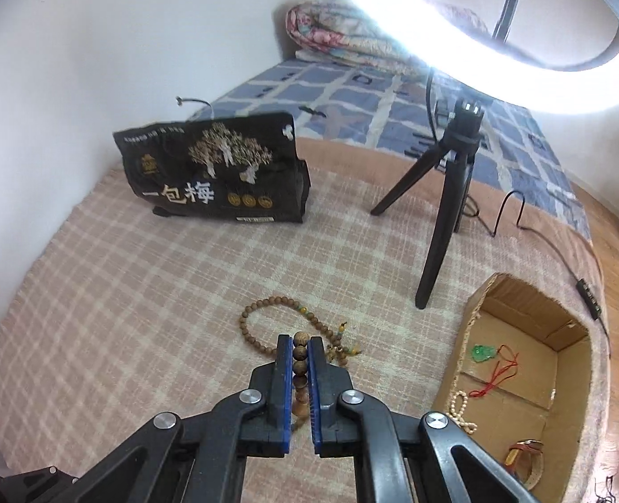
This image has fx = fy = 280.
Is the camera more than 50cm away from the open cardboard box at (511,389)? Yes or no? No.
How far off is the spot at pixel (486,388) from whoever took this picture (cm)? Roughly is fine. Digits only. 20
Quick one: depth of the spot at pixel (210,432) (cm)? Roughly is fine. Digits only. 6
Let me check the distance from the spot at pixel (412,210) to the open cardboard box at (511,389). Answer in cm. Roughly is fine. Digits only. 26
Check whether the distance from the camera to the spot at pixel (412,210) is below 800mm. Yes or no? Yes.
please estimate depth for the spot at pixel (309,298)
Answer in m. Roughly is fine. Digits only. 0.28
